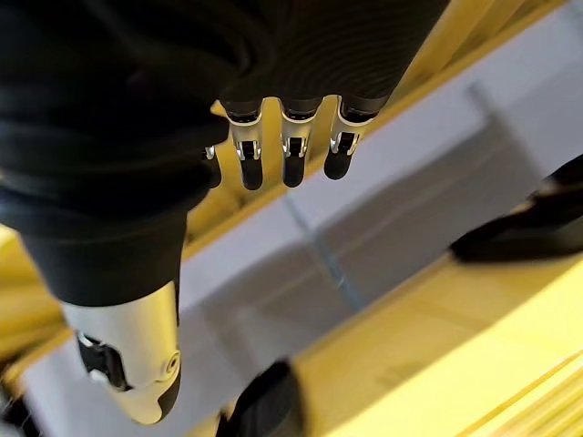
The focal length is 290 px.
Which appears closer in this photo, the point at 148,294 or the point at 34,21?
the point at 34,21

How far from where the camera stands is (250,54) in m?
0.063

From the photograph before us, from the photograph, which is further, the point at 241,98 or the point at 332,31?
the point at 241,98

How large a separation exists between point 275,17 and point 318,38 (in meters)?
0.013

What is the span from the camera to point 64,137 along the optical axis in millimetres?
48

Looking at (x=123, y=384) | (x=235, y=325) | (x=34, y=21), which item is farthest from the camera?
(x=235, y=325)

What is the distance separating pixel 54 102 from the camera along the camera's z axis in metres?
0.047

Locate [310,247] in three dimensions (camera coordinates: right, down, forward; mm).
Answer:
(110, 50, 970)

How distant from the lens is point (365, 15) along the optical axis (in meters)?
0.066

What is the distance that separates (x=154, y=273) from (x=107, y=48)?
0.160ft

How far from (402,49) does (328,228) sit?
90.8 centimetres

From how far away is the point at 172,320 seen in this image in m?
0.088

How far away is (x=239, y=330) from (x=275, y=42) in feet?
3.151

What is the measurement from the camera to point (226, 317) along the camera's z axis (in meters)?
0.951

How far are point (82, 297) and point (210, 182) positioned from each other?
0.138 ft

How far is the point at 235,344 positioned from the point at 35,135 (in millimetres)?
973

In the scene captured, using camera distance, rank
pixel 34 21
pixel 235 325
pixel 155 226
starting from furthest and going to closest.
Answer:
1. pixel 235 325
2. pixel 155 226
3. pixel 34 21

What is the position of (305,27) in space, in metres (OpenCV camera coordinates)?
(0.006, -0.046, 0.065)

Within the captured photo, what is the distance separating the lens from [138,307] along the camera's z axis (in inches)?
3.03

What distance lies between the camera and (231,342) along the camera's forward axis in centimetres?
93.9

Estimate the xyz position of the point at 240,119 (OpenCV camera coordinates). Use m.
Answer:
(-0.019, -0.058, 0.147)

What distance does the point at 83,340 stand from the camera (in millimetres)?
80

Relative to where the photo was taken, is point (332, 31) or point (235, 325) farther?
point (235, 325)
